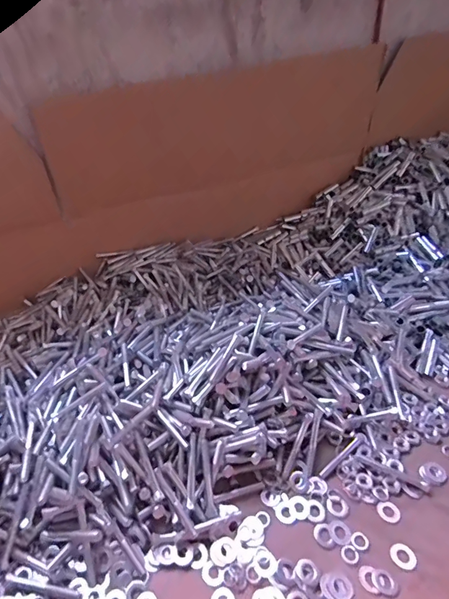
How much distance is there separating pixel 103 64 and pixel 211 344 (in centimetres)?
35.6

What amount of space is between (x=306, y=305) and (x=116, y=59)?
377mm

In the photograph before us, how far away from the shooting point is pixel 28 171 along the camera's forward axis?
450mm

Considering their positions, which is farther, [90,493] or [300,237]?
[300,237]

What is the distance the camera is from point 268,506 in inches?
13.22

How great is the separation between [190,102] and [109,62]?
0.396 ft

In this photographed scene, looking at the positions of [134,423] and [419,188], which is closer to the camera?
[134,423]

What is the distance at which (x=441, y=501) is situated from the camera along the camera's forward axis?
1.122 feet

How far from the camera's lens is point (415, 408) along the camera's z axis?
401 mm

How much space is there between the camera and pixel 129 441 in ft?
1.091

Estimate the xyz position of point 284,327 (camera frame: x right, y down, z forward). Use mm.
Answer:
(61, 27, 410)

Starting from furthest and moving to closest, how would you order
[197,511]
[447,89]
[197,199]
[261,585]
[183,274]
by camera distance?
[447,89]
[197,199]
[183,274]
[197,511]
[261,585]

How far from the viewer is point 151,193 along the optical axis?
55.0 cm

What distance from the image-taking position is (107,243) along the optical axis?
1.818 ft

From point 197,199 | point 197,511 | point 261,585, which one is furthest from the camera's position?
point 197,199

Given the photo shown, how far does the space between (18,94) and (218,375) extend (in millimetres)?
386

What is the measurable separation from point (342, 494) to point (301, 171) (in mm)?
461

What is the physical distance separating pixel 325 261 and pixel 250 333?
0.692 feet

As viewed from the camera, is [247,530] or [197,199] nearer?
[247,530]

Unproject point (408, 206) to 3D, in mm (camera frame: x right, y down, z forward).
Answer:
(270, -142, 577)

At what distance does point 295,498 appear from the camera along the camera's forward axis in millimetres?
340

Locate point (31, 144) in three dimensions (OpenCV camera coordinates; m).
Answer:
(-0.241, -0.194, 0.428)

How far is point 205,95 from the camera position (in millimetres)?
494
